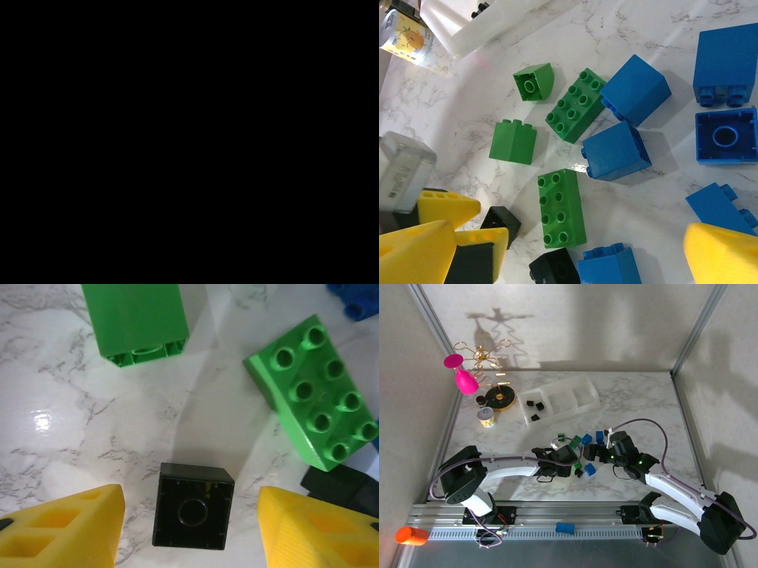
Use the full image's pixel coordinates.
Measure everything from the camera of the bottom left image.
<question>Depth estimate for the black lego seen at [192, 506], please. In millimetres, please. A rough figure will do. Answer in JSON.</question>
<answer>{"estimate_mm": 100}</answer>
<question>Do you know how wide the black lego seen at [192, 506] is? In millimetres, please. A rough figure will do. Answer in JSON.</question>
<answer>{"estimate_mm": 32}</answer>
